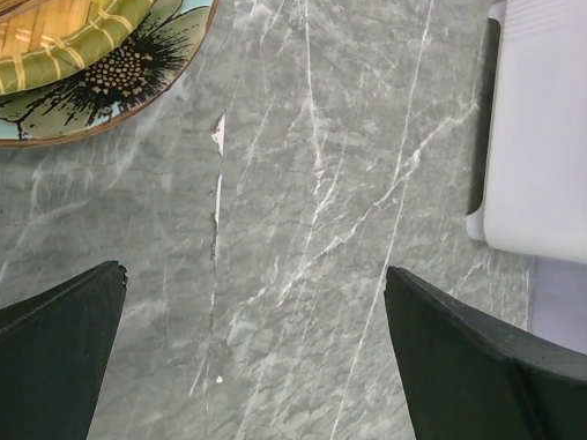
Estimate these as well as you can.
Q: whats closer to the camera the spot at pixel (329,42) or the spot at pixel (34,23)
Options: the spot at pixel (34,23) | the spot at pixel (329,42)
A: the spot at pixel (34,23)
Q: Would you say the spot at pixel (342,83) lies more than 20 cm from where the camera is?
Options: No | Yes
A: Yes
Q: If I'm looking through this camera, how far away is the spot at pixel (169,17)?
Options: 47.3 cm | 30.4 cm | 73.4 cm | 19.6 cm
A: 19.6 cm
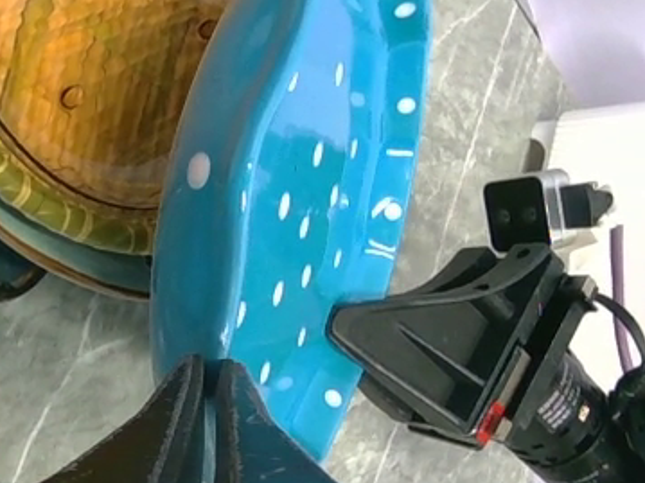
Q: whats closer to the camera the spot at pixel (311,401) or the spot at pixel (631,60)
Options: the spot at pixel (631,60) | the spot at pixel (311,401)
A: the spot at pixel (311,401)
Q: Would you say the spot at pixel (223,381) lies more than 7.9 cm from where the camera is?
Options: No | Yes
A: Yes
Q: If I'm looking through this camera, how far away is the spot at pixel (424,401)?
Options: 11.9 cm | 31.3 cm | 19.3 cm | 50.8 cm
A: 31.3 cm
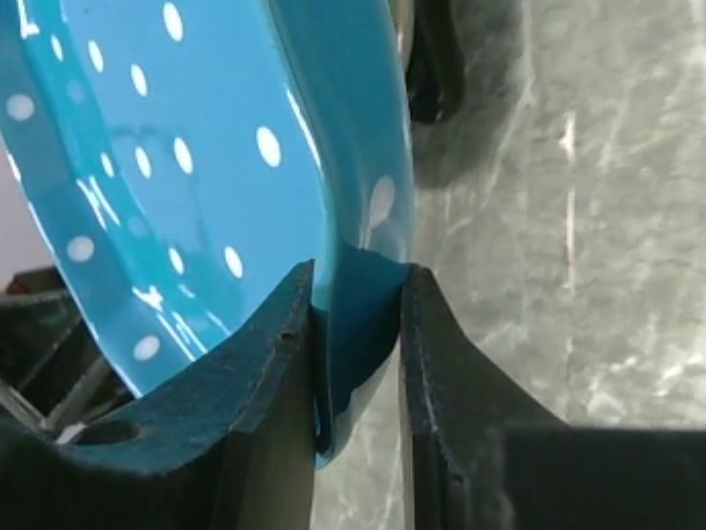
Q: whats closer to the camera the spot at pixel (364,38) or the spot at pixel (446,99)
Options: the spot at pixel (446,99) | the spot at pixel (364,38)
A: the spot at pixel (364,38)
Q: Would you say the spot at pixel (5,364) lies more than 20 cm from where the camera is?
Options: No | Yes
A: Yes
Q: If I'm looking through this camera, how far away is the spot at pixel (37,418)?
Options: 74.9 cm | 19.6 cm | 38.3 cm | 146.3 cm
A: 38.3 cm
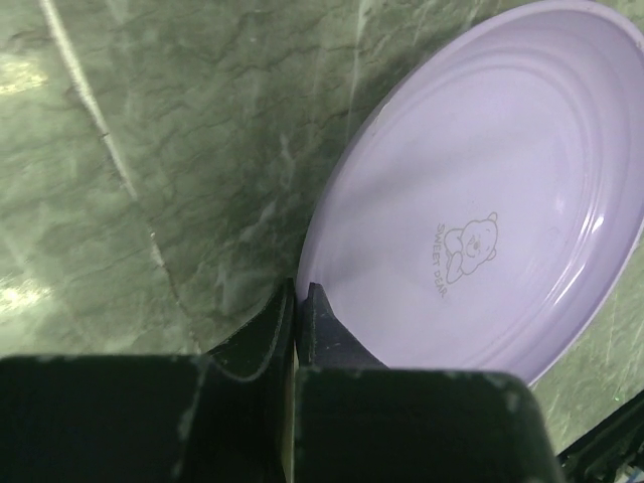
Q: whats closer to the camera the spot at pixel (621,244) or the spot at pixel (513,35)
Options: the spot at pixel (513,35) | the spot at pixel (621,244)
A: the spot at pixel (513,35)
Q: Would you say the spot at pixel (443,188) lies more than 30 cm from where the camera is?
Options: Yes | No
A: No
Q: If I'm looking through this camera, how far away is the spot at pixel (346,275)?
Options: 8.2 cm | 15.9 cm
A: 15.9 cm
